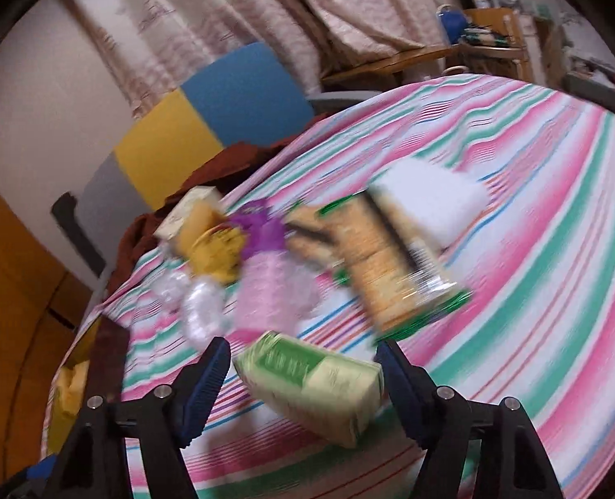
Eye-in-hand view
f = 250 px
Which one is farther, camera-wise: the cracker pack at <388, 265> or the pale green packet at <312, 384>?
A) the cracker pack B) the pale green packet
A
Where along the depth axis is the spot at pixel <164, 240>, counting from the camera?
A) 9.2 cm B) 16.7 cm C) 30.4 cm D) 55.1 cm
C
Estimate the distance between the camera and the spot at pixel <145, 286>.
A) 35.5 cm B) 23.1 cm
A
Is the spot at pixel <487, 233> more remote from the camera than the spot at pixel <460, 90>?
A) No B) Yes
A
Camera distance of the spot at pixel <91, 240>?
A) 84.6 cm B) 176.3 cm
A
